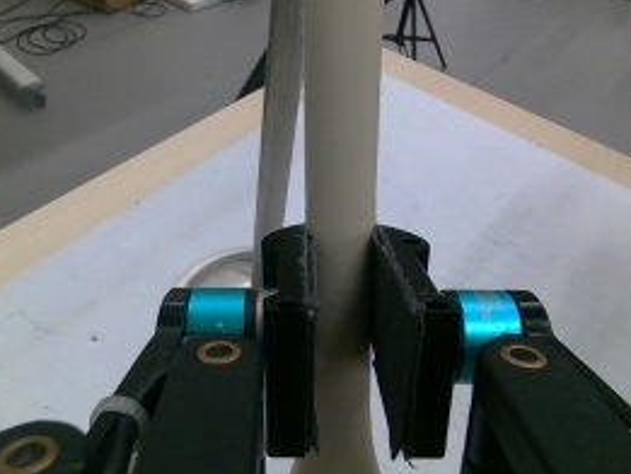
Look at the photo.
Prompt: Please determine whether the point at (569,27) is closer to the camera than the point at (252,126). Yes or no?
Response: No

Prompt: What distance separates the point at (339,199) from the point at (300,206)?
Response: About 41.0 cm.

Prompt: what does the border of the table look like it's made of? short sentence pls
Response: It looks like light-coloured wood.

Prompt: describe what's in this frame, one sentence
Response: A black two-jaw gripper is closed around an upright off-white rod over a white-topped table, with a grey strip and a round silvery rim behind it and a grey floor beyond.

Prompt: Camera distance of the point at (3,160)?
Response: It's about 142.4 cm away.

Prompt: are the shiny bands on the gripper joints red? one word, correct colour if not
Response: Blue

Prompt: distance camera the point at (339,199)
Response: Approximately 10.6 cm.

